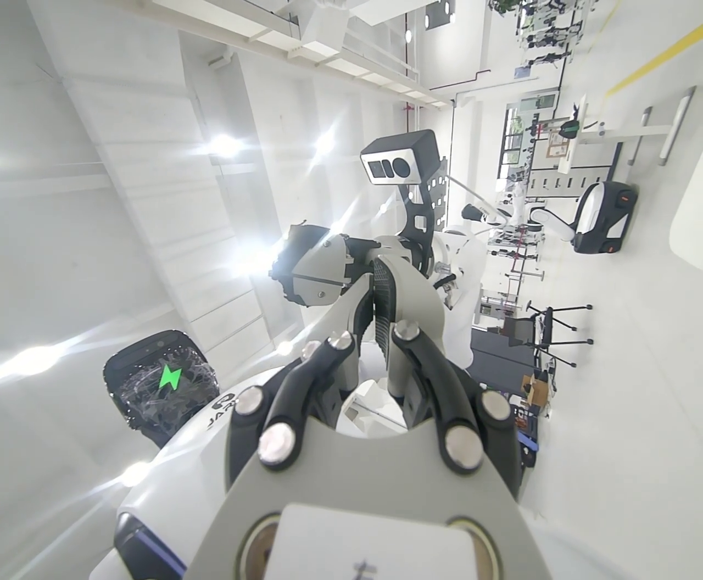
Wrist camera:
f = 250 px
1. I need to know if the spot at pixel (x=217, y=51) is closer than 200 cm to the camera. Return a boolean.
false
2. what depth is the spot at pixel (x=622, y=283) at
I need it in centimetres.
~196.1 cm
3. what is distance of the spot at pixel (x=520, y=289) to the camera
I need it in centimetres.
~576.1 cm
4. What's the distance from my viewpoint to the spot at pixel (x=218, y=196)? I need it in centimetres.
~306.8 cm
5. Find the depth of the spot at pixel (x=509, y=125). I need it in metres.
~5.795 m
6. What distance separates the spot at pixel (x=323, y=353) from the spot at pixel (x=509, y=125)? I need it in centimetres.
~744.2 cm
